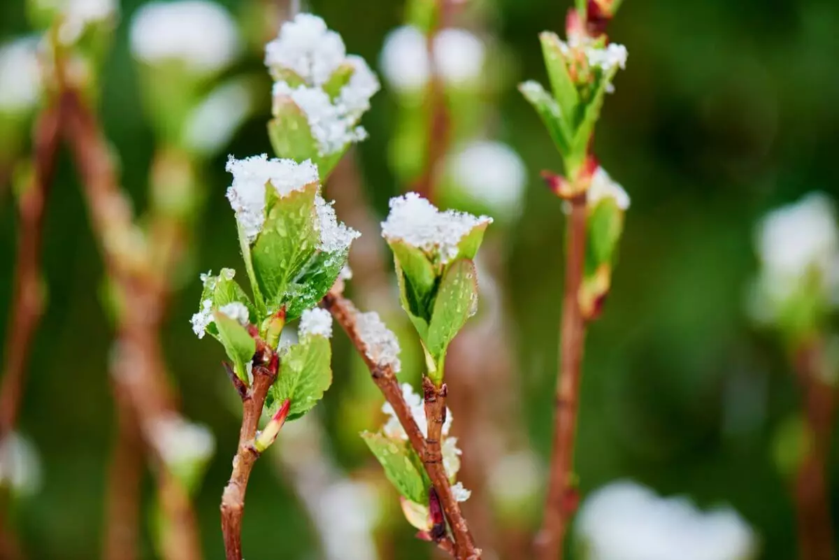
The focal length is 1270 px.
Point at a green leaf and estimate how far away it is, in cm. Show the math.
Location: (284, 243)
Edge pixels: (268, 308), (307, 184)
Size in the image = sqrt((307 - 268)**2 + (308 - 184)**2) = 130 px
Actual size ~ 2.0 cm
Depth = focal length * actual size / size in the image = 1270 * 2.0 / 130 = 19.5 cm
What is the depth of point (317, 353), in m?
0.20
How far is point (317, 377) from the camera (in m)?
0.20
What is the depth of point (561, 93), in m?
0.23
